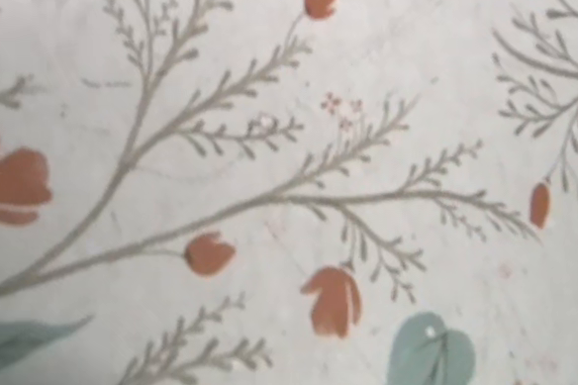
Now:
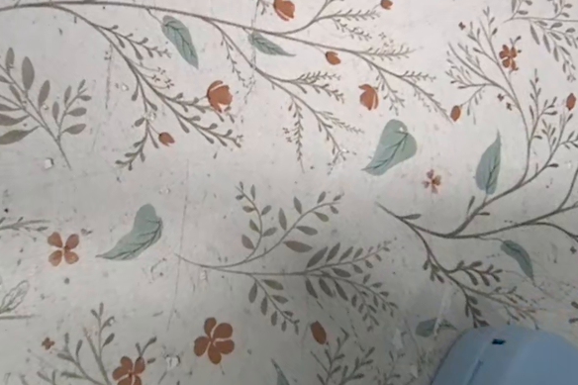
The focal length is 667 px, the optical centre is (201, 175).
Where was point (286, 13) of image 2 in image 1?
[27, 195]
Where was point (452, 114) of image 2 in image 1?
[536, 206]
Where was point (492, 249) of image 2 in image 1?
out of view
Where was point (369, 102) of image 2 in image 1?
[340, 312]
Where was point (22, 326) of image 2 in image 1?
out of view
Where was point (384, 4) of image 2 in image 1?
[317, 5]
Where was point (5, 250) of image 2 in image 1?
out of view
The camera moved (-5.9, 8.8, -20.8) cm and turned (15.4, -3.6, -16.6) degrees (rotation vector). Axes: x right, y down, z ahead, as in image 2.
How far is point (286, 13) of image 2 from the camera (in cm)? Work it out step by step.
Match in image 1: (27, 195)
Lens distortion: small, but non-square pixels can throw off triangulation
Depth ≈ 29.7 cm
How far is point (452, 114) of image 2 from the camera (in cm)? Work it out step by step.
Match in image 1: (536, 206)
Lens distortion: small
With the camera's turn undone = (536, 206) rotated by (-15.4, 3.6, 16.6) degrees = (564, 509)
Parallax in y = 509 - 114 = 395 px
Pixels from centre = 509 - 175 = 334 px
Depth = (focal length * move down - pixels from centre * move ahead) / parallax = (667 * 8.8 - 334 * (-20.8)) / 395 = (5869.6 - (-6947.2)) / 395 = 12816.8 / 395 = 32.4 cm
